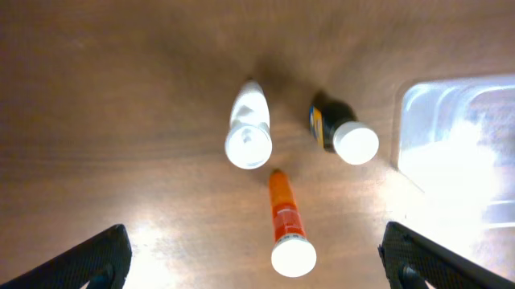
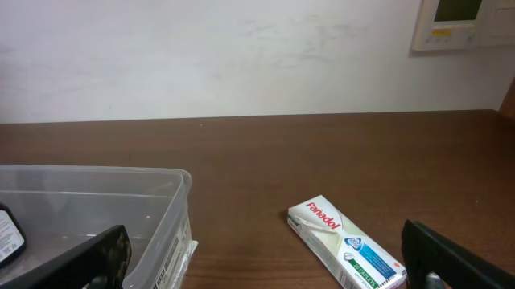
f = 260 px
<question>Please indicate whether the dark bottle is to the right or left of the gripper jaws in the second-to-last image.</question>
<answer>right</answer>
